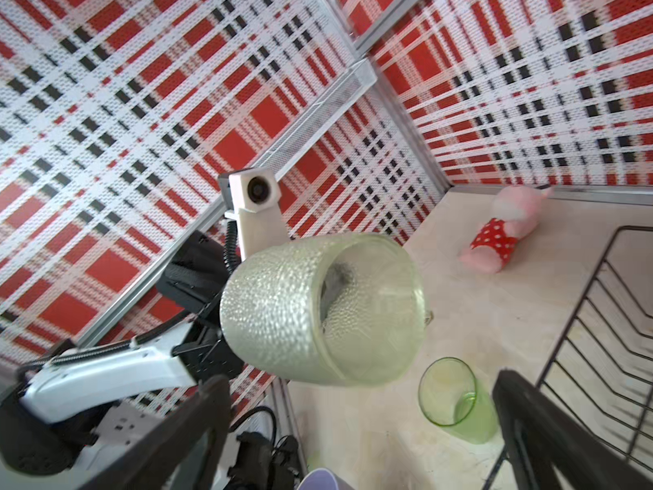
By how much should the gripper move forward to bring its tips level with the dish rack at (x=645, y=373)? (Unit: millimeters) 153
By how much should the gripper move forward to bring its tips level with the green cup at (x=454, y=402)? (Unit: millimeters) 217
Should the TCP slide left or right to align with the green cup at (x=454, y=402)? right
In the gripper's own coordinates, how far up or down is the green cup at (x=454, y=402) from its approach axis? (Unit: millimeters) 325 down
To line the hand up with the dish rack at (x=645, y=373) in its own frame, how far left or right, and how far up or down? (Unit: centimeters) 33.0 right; 18.6 down
